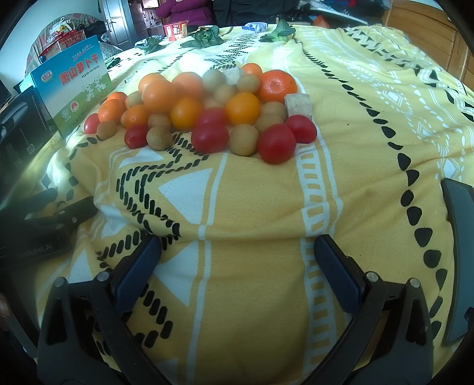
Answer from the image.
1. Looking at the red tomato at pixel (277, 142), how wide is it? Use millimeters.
About 29 mm.
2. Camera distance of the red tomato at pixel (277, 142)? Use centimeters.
About 12.3 cm.
